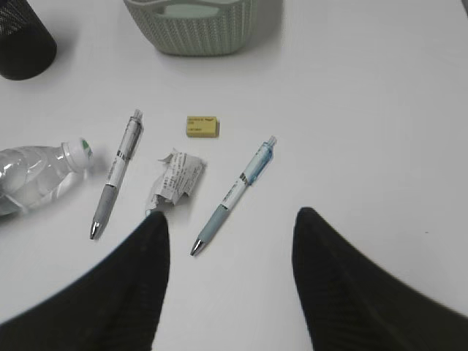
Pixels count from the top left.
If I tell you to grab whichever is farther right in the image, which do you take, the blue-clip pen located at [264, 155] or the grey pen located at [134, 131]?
The blue-clip pen
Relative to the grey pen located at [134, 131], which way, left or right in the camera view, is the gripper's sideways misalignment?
Right
